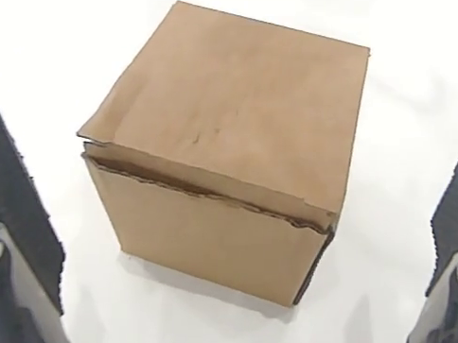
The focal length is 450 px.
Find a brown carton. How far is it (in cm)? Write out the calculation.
Location: (220, 144)
Edges: (93, 115), (347, 182)
Size in the image = √((347 - 93)² + (182 - 115)²) = 263 px
True size ≈ 8.1 cm
Depth = focal length · true size / size in the image = 450 · 8.1 / 263 = 13.9 cm
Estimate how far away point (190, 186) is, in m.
0.141
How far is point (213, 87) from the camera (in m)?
0.155
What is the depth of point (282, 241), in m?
0.147
